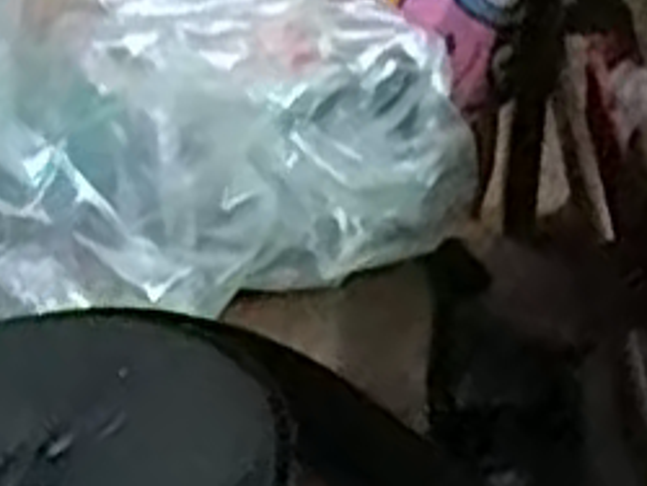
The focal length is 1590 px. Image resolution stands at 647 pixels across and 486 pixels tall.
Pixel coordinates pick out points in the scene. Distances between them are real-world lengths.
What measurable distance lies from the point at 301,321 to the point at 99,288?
123 mm

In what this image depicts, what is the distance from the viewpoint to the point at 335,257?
95.1 centimetres

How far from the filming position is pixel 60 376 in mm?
783

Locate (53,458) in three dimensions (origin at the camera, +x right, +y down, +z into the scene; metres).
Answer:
(-0.126, 0.100, 0.731)

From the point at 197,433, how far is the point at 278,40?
0.335m

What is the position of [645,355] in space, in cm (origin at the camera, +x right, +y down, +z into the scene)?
(26.9, 9.4, 134.4)

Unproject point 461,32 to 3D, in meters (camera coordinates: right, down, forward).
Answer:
(0.093, -0.142, 1.094)

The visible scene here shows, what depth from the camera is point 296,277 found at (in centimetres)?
94.7

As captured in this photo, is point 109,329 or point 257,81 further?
point 257,81

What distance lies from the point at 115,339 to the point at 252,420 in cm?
11.3

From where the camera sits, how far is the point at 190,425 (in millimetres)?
741

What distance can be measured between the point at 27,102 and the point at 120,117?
6.8 cm

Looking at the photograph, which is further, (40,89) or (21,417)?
(40,89)

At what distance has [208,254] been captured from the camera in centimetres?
94.0

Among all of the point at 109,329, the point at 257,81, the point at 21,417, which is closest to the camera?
the point at 21,417

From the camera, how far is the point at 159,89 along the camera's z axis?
38.05 inches

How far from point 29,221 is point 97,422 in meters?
0.165

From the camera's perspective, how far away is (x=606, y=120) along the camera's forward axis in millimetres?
1805

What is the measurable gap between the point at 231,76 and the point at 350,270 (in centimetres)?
14.1

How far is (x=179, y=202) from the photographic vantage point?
0.974m

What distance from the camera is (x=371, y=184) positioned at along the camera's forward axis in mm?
955

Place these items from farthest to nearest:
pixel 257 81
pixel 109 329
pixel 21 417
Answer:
pixel 257 81 → pixel 109 329 → pixel 21 417
